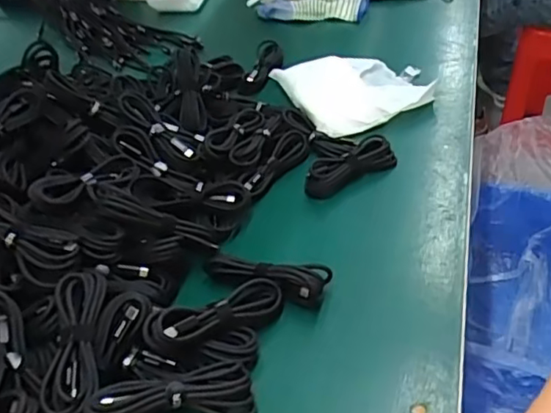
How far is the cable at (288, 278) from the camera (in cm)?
51.1
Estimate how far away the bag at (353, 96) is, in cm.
78.9
